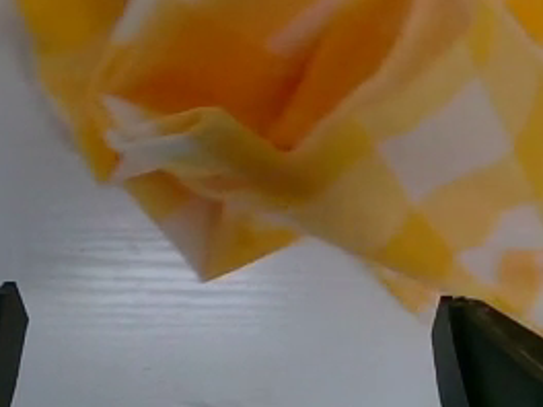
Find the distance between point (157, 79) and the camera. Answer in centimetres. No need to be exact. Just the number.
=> 18
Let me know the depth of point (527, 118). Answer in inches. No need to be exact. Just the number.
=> 7
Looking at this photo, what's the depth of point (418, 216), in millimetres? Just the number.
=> 184
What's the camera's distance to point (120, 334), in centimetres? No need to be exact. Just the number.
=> 29
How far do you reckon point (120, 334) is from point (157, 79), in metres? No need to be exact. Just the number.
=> 0.14
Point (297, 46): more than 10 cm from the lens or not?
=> Yes
